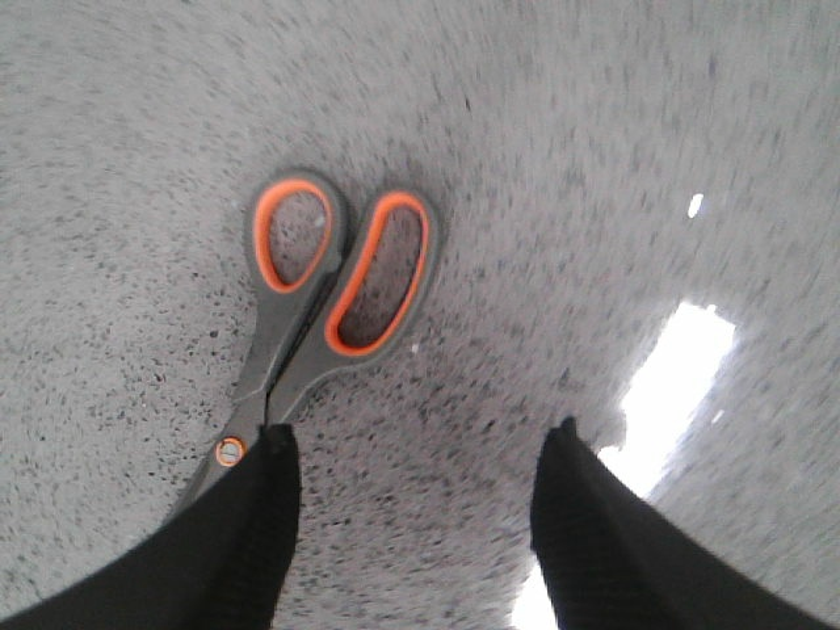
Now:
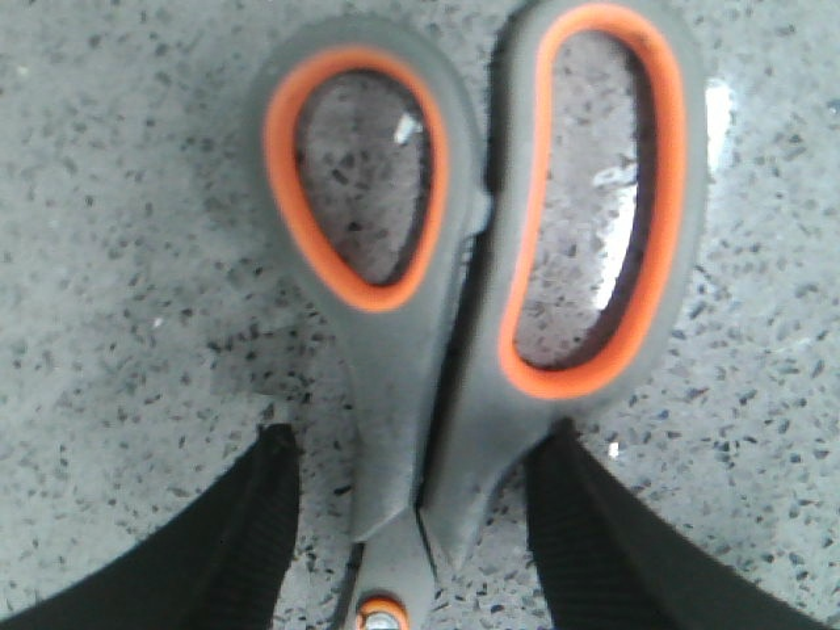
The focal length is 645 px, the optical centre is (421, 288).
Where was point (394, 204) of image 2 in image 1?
[305, 252]
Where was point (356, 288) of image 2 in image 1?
[275, 281]
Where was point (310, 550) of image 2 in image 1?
[209, 412]
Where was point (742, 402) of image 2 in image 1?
[434, 388]
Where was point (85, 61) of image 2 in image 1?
[195, 155]
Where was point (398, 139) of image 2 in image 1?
[315, 224]
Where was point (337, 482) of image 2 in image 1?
[235, 379]
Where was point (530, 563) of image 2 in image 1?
[315, 448]
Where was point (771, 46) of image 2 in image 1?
[478, 231]
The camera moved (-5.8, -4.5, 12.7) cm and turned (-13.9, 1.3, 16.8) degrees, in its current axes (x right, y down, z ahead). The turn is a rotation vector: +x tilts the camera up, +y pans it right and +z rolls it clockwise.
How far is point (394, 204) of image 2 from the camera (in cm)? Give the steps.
In image 1: (305, 252)
Lens distortion: small
Corrected for the turn = (305, 252) rotated by (13.9, -1.3, -16.8) degrees = (256, 131)
Disparity in x = 256 − 394 = -138 px
Pixels from centre = 256 − 421 = -165 px
Depth = (focal length × move right − pixels from centre × move ahead) ÷ disparity = (645 × (-5.8) − (-165) × 12.7) ÷ (-138) = (-3741 − (-2095.5)) ÷ (-138) = -1645.5 ÷ (-138) = 11.9 cm
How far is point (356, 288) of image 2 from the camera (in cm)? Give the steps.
In image 1: (275, 281)
Lens distortion: small
Corrected for the turn = (275, 281) rotated by (13.9, -1.3, -16.8) degrees = (237, 170)
Disparity in x = 237 − 356 = -119 px
Pixels from centre = 237 − 421 = -184 px
Depth = (focal length × move right − pixels from centre × move ahead) ÷ disparity = (645 × (-5.8) − (-184) × 12.7) ÷ (-119) = (-3741 − (-2336.8)) ÷ (-119) = -1404.2 ÷ (-119) = 11.8 cm
